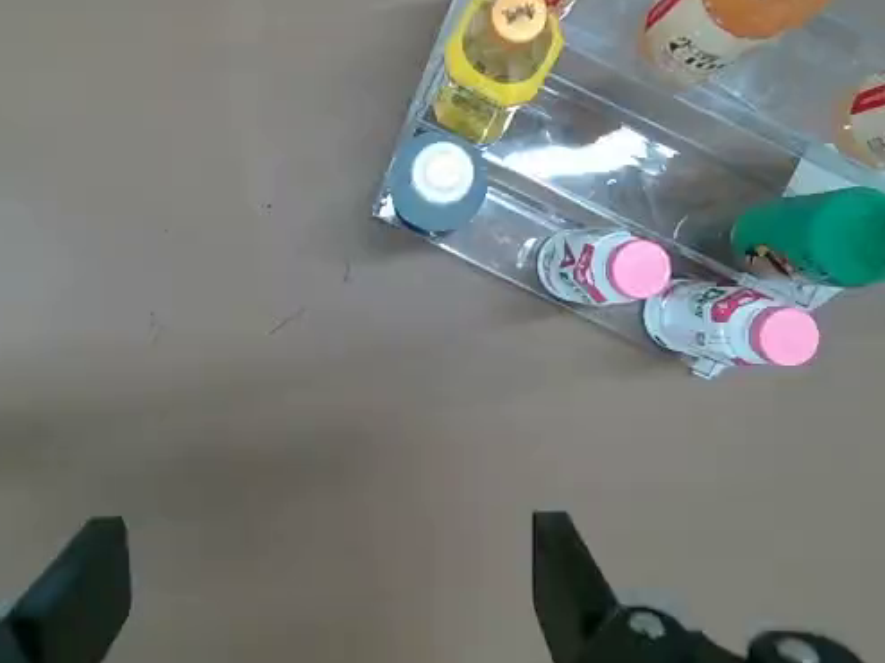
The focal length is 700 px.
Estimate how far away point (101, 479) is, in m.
0.682
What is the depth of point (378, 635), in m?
0.677
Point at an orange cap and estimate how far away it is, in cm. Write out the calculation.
Position in the image: (518, 8)
Edges: (491, 16), (547, 16)
Size in the image = 547 − 491 = 56 px
True size ≈ 2.8 cm
Distance = focal length × true size / size in the image = 700 × 2.8 / 56 = 35.0 cm
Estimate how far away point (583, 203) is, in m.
0.572
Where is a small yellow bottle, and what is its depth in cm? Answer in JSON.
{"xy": [502, 49], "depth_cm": 36.2}
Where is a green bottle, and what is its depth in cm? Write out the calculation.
Position in the image: (848, 237)
Edges: (838, 190), (838, 285)
Size in the image = 285 − 190 = 95 px
True size ≈ 6.1 cm
Distance = focal length × true size / size in the image = 700 × 6.1 / 95 = 44.9 cm
